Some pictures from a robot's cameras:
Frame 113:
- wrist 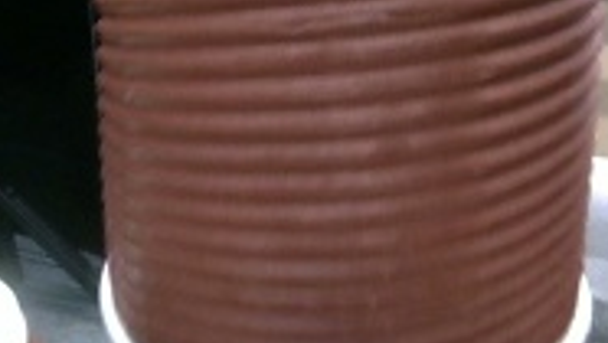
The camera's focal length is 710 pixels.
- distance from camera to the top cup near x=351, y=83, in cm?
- 8.7 centimeters
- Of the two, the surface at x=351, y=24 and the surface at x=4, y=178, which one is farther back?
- the surface at x=4, y=178
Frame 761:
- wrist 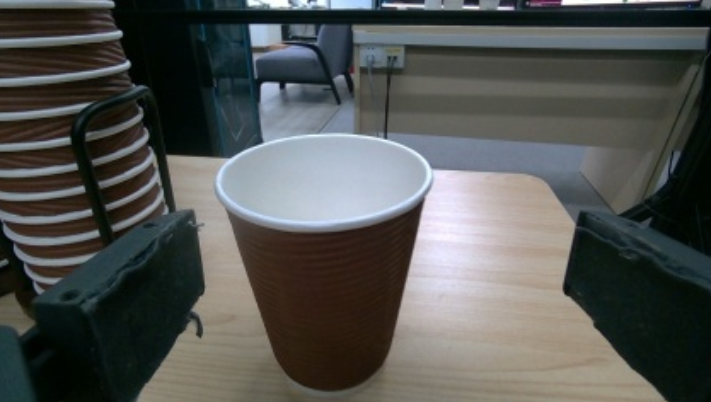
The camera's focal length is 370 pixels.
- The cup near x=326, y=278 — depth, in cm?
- 13.3 centimeters
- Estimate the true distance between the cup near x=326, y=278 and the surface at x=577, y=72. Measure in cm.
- 155.4 centimeters
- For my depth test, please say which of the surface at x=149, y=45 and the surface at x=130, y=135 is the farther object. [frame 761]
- the surface at x=149, y=45
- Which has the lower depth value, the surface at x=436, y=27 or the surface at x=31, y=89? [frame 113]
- the surface at x=436, y=27
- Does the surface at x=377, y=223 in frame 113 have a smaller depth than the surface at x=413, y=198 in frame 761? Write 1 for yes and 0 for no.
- 1
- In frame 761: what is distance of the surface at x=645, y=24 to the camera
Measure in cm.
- 94.5 centimeters
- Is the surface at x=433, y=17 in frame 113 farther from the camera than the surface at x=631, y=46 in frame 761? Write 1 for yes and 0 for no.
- 0
